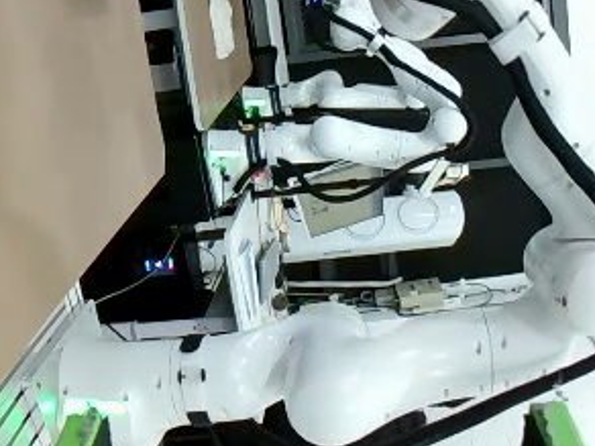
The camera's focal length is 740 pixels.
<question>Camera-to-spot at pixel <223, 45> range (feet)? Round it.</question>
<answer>Approx. 8 ft</answer>
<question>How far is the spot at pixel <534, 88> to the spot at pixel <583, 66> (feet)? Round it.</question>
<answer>Approx. 14 ft</answer>
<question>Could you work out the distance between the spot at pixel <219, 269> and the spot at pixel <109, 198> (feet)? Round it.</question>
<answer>Approx. 6 ft</answer>
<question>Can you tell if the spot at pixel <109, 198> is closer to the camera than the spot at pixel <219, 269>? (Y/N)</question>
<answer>Y</answer>
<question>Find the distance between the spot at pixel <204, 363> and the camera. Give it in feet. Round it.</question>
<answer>Approx. 3 ft</answer>
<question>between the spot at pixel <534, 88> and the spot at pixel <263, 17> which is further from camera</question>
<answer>The spot at pixel <263, 17></answer>
